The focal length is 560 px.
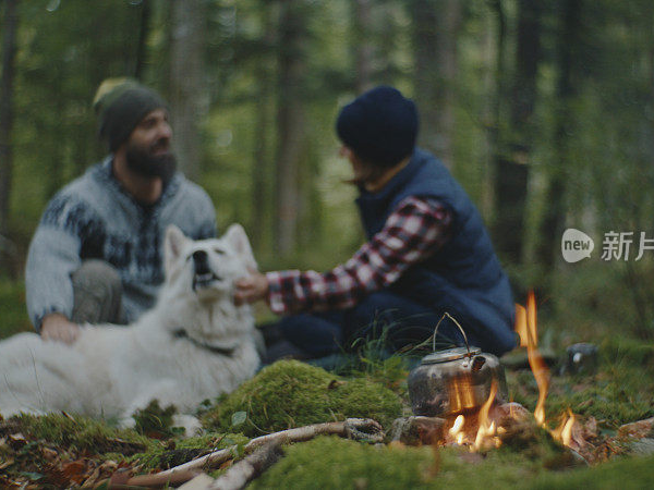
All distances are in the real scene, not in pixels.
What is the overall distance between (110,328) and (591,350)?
315cm

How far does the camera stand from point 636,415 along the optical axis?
271 centimetres

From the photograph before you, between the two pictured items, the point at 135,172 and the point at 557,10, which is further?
the point at 557,10

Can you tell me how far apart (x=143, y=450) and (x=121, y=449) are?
0.32 feet

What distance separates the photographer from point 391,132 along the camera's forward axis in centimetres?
341

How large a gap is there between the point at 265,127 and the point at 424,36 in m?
8.06

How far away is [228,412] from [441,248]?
5.00 ft

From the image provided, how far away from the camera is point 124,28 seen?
33.2 feet

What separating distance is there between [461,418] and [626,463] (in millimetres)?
725

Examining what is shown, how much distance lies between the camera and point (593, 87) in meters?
5.44

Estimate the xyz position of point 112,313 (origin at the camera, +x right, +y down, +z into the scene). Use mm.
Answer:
(-1511, 483, 4114)

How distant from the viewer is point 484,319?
10.4ft

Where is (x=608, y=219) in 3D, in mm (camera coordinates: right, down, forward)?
(2408, -219, 4663)

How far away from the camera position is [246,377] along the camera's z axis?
3622 mm

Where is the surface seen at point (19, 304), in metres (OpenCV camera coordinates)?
(-3.38, 0.65, 6.47)

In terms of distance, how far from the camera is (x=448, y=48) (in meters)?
8.23

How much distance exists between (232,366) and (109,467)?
1.19 metres

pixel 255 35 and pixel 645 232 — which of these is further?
pixel 255 35

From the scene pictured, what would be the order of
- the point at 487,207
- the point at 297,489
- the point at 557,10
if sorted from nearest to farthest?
1. the point at 297,489
2. the point at 557,10
3. the point at 487,207

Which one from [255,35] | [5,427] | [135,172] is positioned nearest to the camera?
[5,427]

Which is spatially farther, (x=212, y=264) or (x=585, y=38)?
(x=585, y=38)

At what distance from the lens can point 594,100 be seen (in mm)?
5326

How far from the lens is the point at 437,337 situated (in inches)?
129
